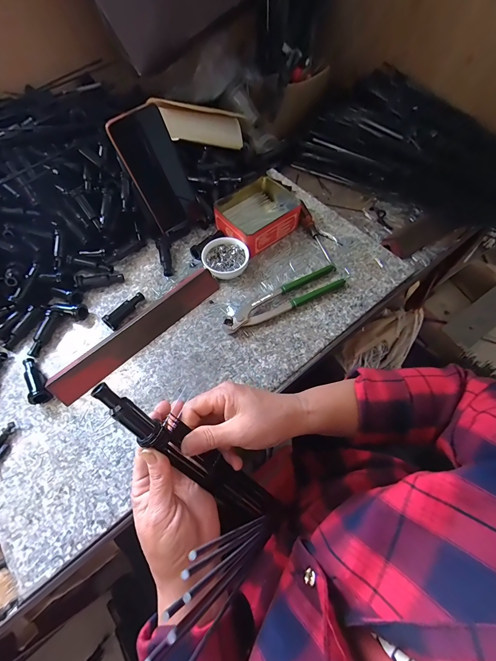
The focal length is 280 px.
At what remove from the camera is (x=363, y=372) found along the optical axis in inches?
12.40

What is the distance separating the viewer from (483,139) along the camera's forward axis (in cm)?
49.1

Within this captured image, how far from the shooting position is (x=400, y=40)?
606 mm

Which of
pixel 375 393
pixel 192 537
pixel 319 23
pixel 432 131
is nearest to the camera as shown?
pixel 192 537

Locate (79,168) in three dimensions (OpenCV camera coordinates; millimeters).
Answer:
(-268, -257, 451)

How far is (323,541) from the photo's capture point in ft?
0.813

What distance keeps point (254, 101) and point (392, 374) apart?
2.131ft

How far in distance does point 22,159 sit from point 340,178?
0.573m

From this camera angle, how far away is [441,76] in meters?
0.730

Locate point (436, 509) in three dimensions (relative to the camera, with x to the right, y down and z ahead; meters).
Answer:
(0.132, 0.126, 0.199)

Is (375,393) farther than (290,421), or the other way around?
(375,393)

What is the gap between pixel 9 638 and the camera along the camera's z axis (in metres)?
0.500

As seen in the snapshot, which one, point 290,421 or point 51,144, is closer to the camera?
point 290,421

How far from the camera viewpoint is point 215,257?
1.500 feet

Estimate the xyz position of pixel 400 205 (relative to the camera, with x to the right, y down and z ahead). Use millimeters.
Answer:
(309, -253, 577)

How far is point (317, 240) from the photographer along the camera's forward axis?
1.625ft

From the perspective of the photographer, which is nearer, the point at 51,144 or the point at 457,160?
the point at 51,144

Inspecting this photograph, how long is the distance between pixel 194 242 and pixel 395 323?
0.644 m

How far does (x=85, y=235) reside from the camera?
0.454 m

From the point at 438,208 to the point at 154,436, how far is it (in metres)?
0.745

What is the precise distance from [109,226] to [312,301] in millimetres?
342

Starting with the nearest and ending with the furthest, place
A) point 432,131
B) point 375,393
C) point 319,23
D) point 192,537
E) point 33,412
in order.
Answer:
point 192,537, point 375,393, point 33,412, point 432,131, point 319,23
